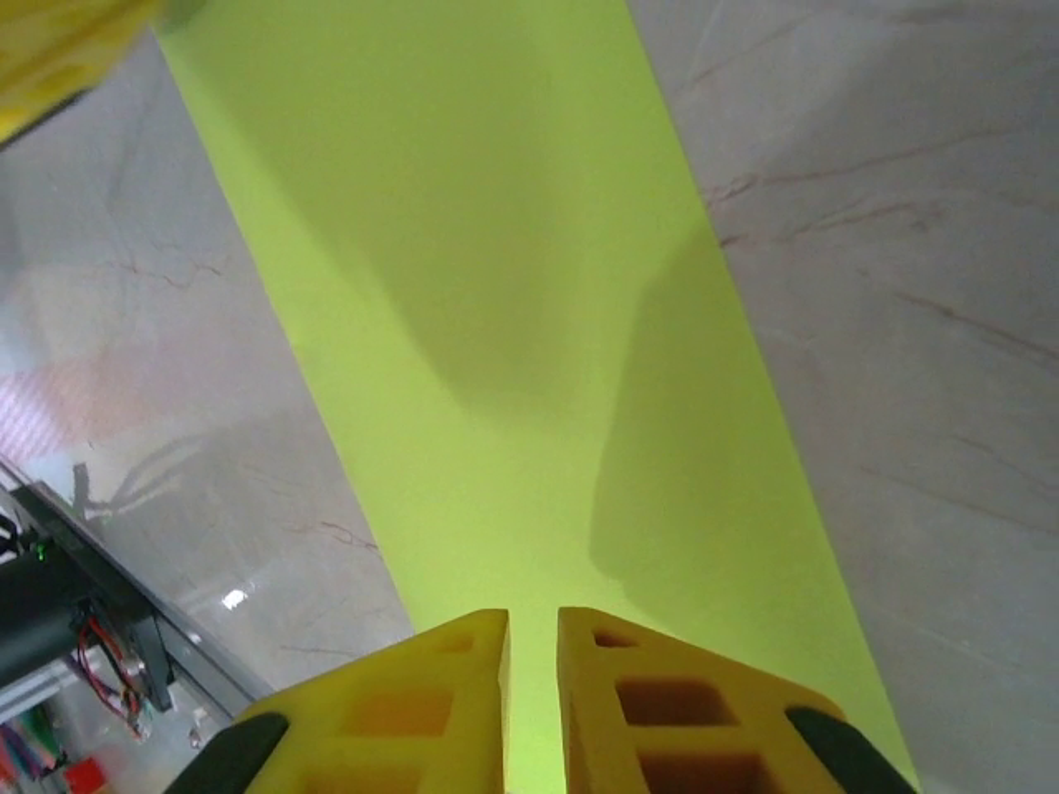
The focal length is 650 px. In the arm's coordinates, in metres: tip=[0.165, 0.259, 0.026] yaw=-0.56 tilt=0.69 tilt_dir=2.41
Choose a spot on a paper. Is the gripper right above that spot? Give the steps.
Paper: pixel (457, 182)
Spot straight below the gripper: (600, 585)
Error right in the picture: about -0.025 m
Error up in the picture: about 0.062 m
Picture right, in the arm's axes = (cos(yaw), sin(yaw)) = (cos(-0.56), sin(-0.56)) = (0.847, -0.531)
Picture up, in the arm's axes = (-sin(yaw), cos(yaw)) = (0.531, 0.847)
Move = error right * picture right + error up * picture up = -0.025 * (0.847, -0.531) + 0.062 * (0.531, 0.847) = (0.012, 0.066) m
Target = tip + move = (0.165, 0.259) + (0.012, 0.066) = (0.177, 0.325) m
Distance to move = sqrt(0.012^2 + 0.066^2) = 0.067 m
Lined up (within 0.02 m)? 0.067 >= 0.02, so no
